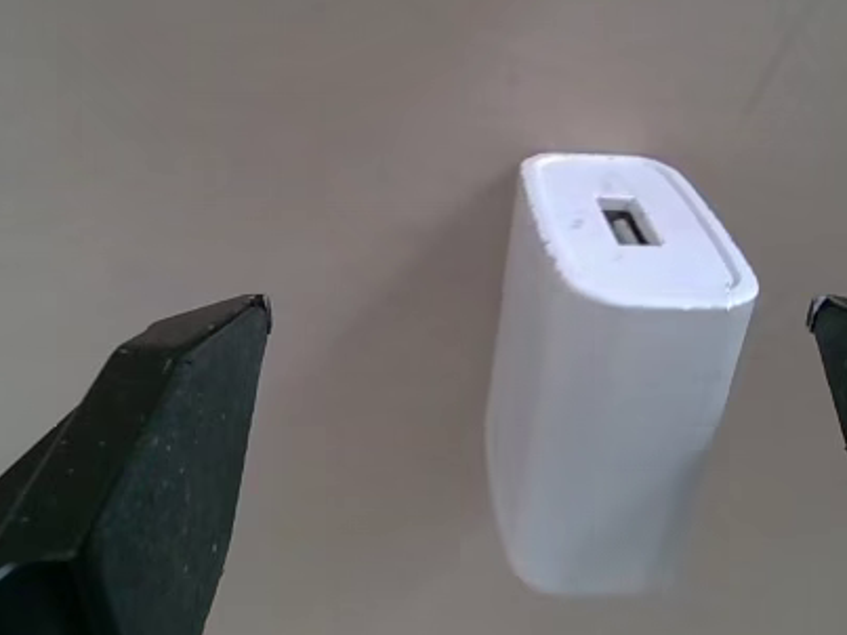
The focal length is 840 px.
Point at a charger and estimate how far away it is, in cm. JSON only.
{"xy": [610, 364], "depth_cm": 9.3}
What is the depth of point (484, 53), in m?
0.117
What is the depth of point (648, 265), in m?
0.097
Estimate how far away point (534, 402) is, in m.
0.102
